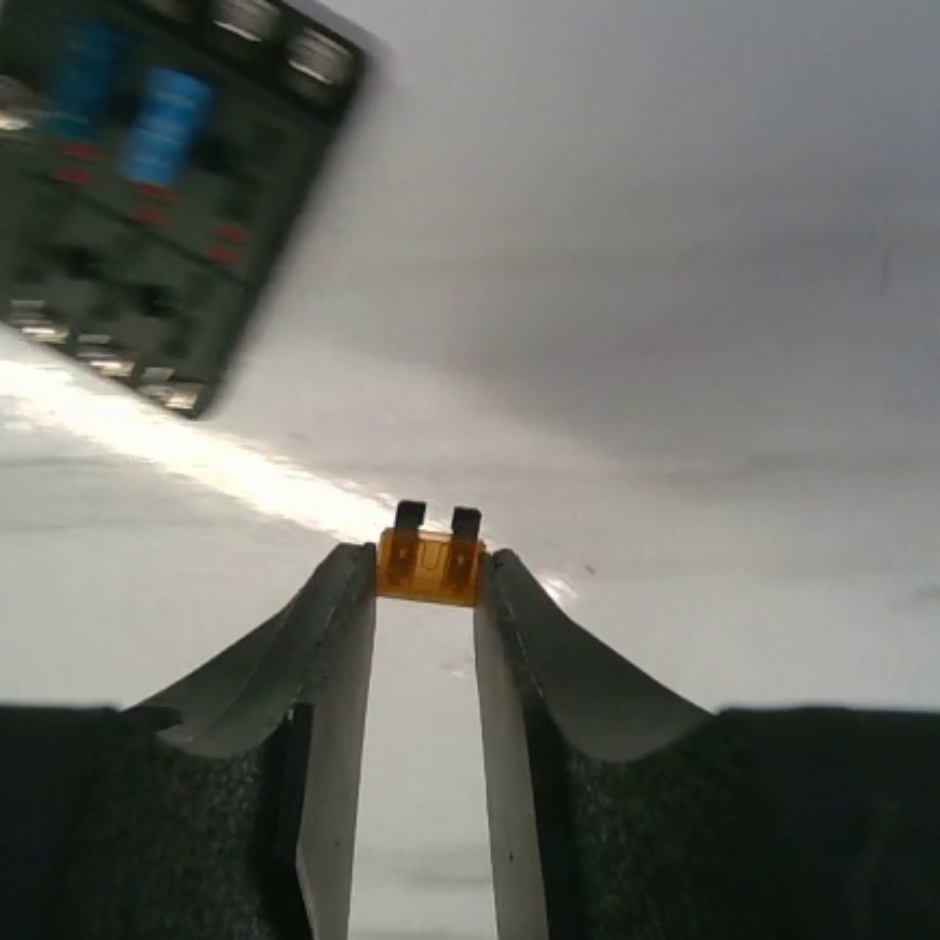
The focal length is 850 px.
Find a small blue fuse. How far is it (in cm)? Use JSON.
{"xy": [178, 100], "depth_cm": 14.1}
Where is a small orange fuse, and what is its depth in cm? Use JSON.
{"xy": [422, 565], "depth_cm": 14.5}
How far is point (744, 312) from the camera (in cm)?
18.1
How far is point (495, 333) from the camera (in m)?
0.18
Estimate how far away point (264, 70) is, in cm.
15.7
